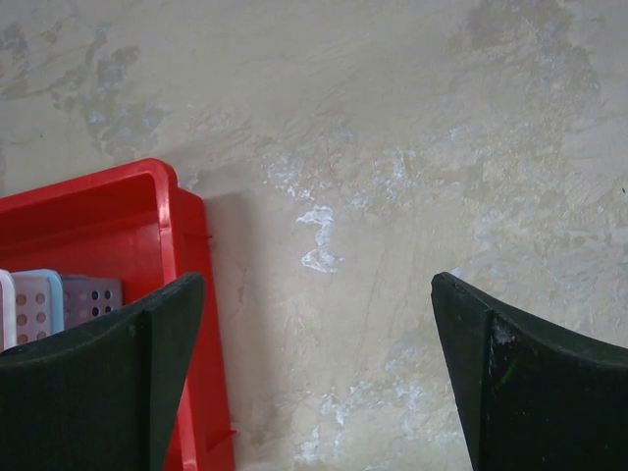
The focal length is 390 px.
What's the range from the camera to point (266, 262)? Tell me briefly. 35.2 centimeters, roughly.
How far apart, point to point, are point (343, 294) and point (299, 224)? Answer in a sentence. That's roughly 7.4 centimeters.
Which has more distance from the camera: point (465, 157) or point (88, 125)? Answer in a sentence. Point (88, 125) is the more distant one.
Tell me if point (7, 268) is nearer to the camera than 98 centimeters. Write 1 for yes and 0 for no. 1
